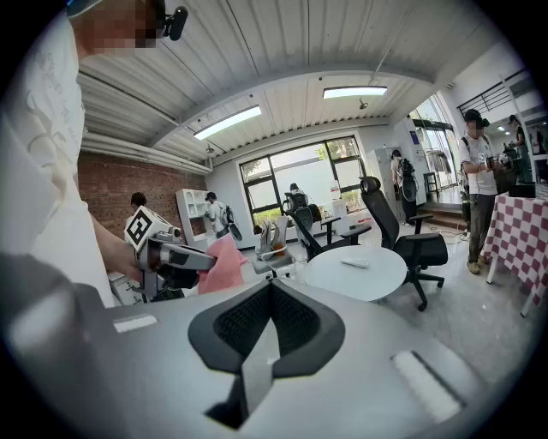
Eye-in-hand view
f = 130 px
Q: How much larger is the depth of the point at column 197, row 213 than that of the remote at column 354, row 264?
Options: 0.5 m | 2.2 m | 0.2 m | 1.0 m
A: 2.2 m
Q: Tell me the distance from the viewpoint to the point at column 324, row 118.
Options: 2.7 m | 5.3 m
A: 2.7 m
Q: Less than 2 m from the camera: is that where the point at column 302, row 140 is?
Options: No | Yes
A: No
